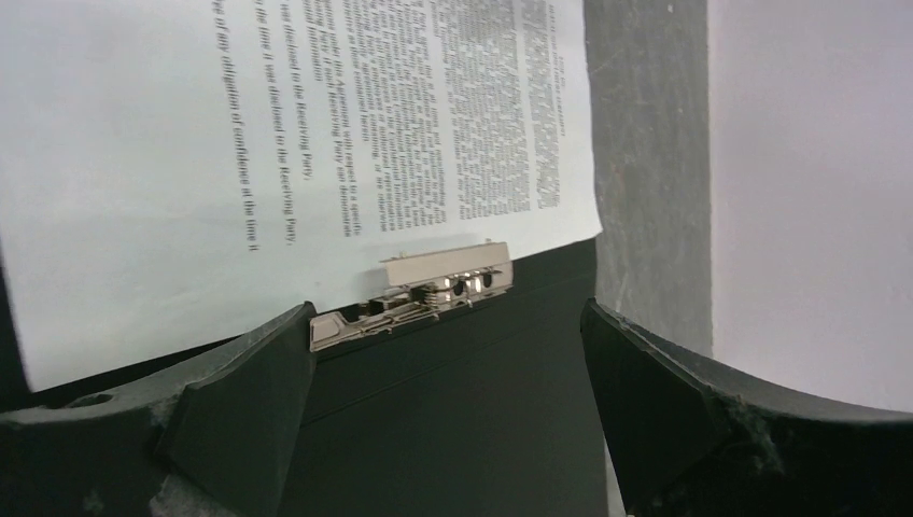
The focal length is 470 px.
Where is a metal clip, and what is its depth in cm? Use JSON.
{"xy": [441, 280], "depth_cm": 19.9}
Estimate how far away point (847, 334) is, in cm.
53.9
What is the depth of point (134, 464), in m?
0.063
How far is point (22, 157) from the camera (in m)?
0.104
